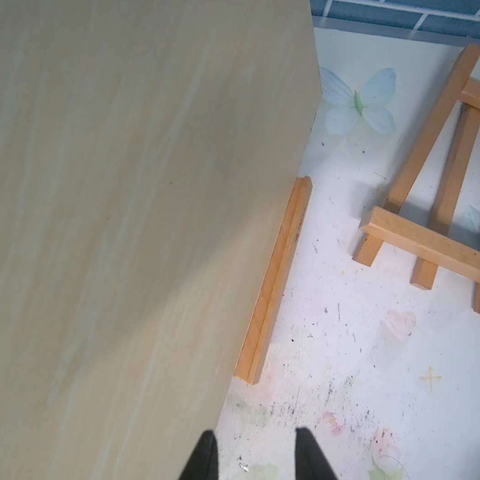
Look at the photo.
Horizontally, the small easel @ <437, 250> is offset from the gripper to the right.
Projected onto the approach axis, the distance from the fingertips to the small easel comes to 238mm.
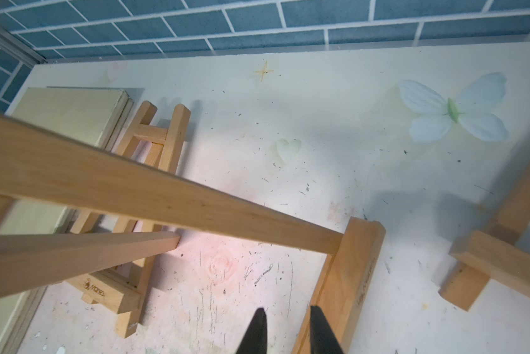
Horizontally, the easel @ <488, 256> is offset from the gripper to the right.
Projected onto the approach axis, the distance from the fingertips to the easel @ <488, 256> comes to 57mm.
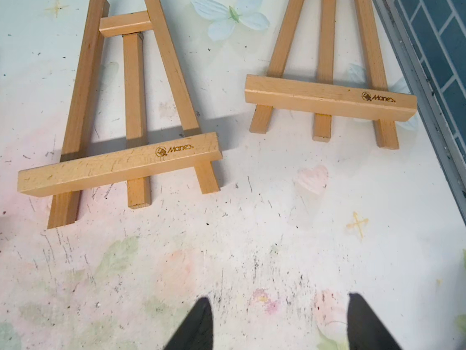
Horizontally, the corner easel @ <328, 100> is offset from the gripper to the right.
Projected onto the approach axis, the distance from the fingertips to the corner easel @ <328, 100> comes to 239mm.
